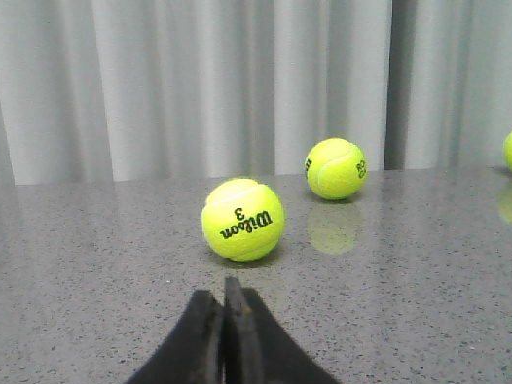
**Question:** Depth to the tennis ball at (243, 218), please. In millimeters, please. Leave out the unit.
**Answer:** 363

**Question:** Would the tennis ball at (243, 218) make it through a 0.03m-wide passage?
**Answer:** No

